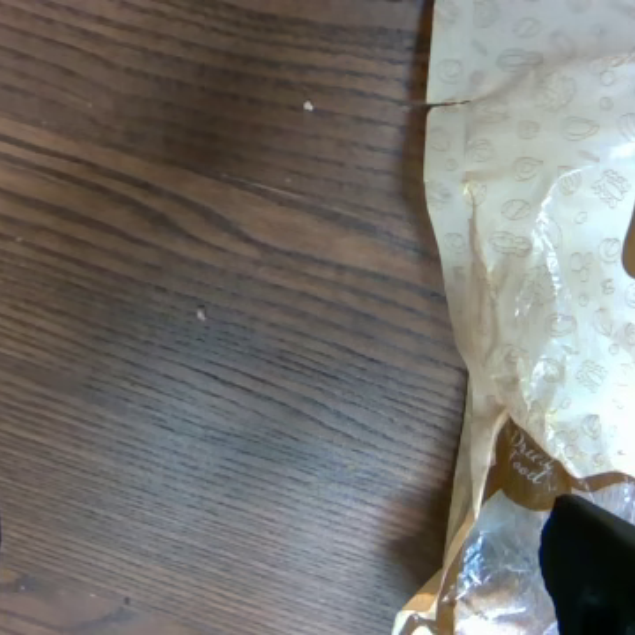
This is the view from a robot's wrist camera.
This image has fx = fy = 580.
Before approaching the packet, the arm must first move 7.3 cm right and 5.1 cm up.
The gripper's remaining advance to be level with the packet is 4.5 cm.
